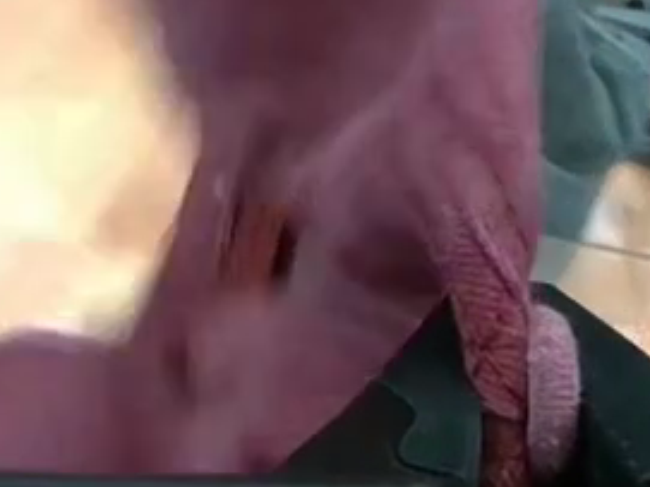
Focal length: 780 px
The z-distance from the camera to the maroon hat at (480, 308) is 0.083 m.
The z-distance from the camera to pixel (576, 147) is 0.487 m.
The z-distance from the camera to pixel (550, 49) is 0.449 m.
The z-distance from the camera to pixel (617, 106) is 0.490 m.
